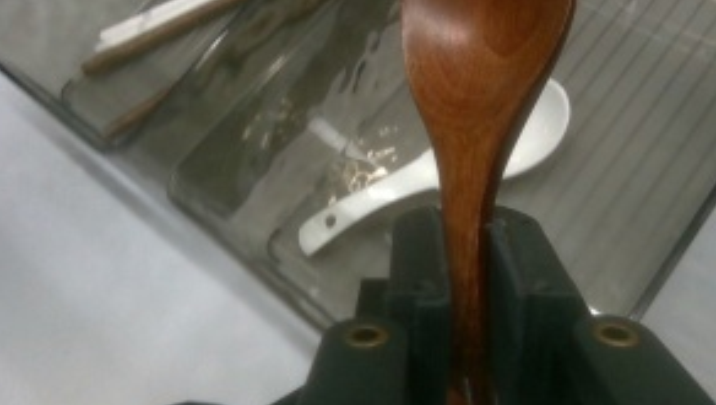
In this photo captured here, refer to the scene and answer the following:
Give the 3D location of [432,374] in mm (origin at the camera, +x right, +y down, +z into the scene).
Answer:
(10, 23, 71)

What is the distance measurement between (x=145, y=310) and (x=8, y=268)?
9.2 centimetres

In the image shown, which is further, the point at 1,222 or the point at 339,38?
the point at 1,222

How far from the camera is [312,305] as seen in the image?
24.5 centimetres

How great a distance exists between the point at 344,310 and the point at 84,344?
134 mm

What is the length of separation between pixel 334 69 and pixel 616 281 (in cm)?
16.2

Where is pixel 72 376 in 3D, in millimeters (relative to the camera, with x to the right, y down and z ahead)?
(-136, 84, 269)

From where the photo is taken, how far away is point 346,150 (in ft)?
0.883

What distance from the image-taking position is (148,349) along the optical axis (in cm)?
26.2

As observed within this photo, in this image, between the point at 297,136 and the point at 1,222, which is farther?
the point at 1,222

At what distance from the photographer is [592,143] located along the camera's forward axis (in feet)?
0.769

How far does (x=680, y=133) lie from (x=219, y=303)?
8.91 inches

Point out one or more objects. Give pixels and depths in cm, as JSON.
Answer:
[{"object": "brown wooden spoon", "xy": [489, 28], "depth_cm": 8.1}]

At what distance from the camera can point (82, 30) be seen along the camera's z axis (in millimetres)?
334

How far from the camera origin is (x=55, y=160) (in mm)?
326

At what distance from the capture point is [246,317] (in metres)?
0.254

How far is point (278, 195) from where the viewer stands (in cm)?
26.9

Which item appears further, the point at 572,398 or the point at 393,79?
the point at 393,79
